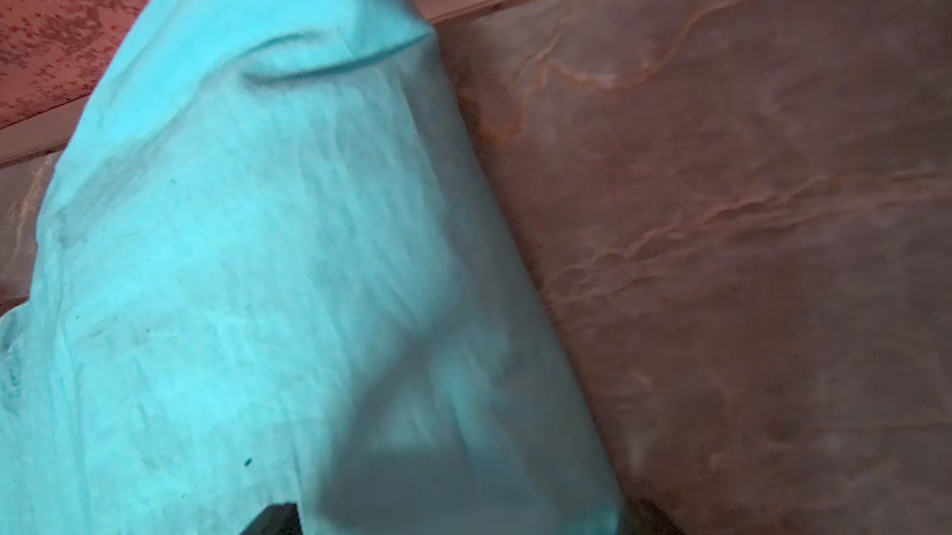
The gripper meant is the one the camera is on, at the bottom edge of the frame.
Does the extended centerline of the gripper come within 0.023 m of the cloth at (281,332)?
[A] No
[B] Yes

[A] No

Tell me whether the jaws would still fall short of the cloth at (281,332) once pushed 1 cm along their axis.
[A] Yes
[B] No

[A] Yes

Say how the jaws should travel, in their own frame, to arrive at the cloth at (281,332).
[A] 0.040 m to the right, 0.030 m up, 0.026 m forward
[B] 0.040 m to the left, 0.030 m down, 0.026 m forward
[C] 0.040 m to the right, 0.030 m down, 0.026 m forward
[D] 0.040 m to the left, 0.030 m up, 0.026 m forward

[D] 0.040 m to the left, 0.030 m up, 0.026 m forward

